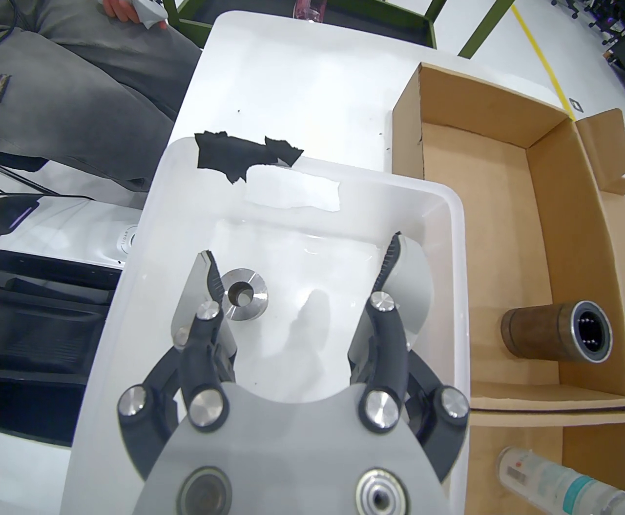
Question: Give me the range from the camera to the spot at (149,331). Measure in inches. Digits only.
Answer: 6.0

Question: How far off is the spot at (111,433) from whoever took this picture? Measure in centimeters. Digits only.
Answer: 11.1

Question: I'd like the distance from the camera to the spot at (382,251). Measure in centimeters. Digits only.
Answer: 24.2

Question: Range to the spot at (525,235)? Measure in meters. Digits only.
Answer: 0.268

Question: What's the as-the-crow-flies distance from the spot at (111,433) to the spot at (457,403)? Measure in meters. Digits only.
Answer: 0.161

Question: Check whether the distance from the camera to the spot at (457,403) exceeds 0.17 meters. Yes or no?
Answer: no

